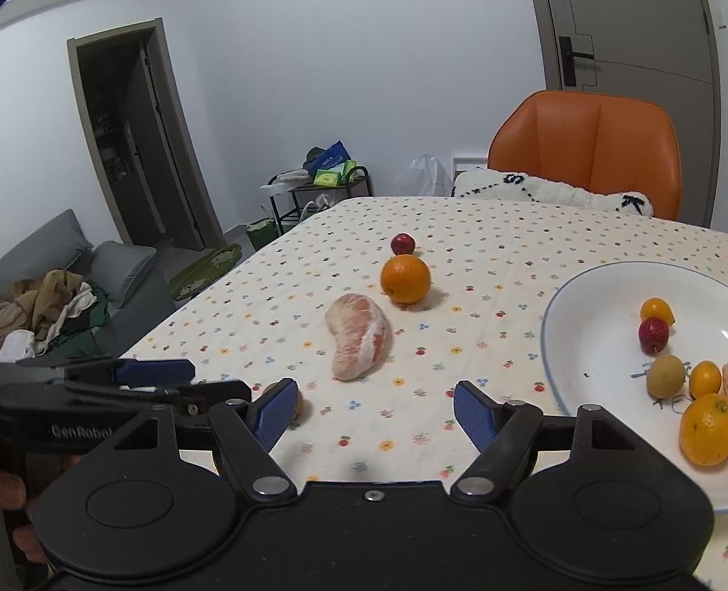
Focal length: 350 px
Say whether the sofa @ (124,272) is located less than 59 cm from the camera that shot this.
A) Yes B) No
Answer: B
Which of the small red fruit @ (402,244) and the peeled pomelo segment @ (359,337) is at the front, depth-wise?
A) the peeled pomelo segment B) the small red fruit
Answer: A
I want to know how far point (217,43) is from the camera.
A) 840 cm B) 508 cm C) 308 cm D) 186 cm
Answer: D
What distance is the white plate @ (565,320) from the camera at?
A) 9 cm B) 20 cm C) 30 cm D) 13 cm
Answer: B
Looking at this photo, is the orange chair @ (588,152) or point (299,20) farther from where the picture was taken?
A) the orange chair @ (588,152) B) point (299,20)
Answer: B
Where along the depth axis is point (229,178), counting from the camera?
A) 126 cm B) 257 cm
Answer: B
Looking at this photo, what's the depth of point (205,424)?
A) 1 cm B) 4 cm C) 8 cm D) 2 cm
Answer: C
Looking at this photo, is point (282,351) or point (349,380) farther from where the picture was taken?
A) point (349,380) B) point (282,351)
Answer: B
